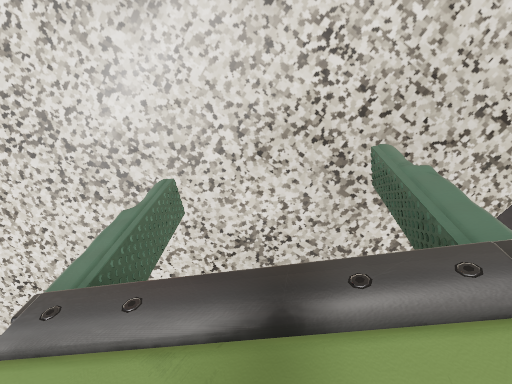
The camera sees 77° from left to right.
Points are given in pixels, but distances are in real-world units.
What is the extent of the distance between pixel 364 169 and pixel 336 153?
1.11 inches

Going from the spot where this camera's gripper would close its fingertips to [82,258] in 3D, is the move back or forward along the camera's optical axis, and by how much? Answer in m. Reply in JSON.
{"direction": "back", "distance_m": 0.066}

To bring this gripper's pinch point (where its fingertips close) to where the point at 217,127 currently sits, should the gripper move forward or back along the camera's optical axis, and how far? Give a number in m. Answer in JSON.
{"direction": "forward", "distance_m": 0.081}

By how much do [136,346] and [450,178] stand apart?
28.2 centimetres

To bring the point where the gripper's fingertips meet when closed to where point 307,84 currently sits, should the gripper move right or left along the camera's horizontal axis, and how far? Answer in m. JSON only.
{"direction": "right", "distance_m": 0.030}

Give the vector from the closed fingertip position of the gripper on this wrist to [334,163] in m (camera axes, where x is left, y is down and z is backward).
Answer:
(-0.057, -0.018, -0.087)

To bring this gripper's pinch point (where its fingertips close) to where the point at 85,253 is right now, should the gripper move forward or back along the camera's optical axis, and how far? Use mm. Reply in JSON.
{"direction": "back", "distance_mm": 62}

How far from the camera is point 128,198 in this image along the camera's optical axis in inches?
11.80

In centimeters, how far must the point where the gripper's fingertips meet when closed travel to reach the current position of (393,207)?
6.7

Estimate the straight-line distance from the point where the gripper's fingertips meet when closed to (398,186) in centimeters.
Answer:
7.2

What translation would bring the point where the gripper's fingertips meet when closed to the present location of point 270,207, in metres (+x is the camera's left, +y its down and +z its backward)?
(-0.004, 0.020, -0.108)

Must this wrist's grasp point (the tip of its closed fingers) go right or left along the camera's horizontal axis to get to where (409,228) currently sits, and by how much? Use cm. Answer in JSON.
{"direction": "right", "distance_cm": 5.2}

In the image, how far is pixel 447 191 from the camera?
0.369ft

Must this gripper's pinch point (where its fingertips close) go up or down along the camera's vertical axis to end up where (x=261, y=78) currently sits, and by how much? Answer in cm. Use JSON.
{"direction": "up", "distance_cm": 8.1}

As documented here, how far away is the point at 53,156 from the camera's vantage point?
28.7 cm

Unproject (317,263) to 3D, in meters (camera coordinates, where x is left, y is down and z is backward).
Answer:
(-0.014, 0.016, -0.074)

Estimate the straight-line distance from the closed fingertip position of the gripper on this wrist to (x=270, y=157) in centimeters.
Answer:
9.1

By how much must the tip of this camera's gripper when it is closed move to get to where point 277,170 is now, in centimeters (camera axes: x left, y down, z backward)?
(-0.9, -1.3, -9.3)

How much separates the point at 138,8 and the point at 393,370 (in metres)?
0.267

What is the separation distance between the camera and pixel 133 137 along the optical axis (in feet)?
0.901
